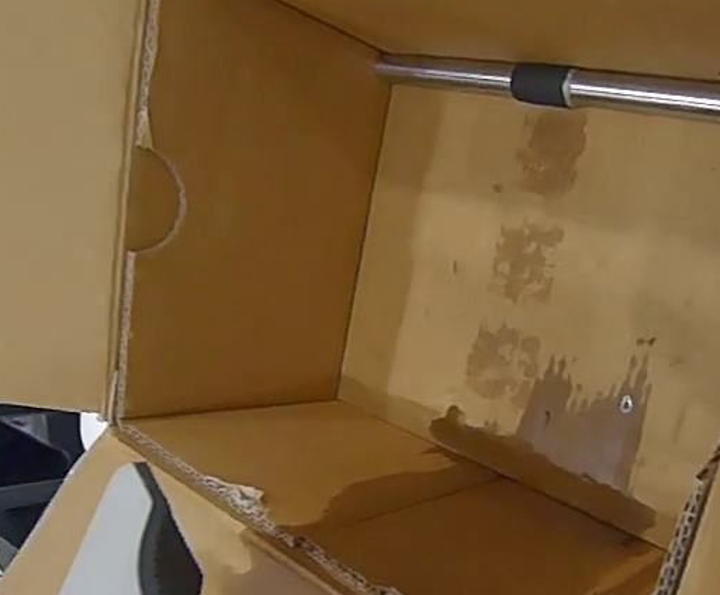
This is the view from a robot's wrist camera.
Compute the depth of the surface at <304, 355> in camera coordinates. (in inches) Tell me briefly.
The distance from the camera to the surface at <304, 355> is 18.0 in.

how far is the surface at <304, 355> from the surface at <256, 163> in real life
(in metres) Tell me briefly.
The estimated distance from the surface at <304, 355> to the surface at <256, 163> is 0.122 m.

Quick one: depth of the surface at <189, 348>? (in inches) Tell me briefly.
From where the picture was taken, the surface at <189, 348> is about 15.9 in away.

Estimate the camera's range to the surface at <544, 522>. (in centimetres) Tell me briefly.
In this image, the depth of the surface at <544, 522> is roughly 32.4 cm.

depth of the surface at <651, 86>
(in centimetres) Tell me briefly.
The surface at <651, 86> lies at roughly 31.4 cm from the camera.

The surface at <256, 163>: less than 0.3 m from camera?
No.

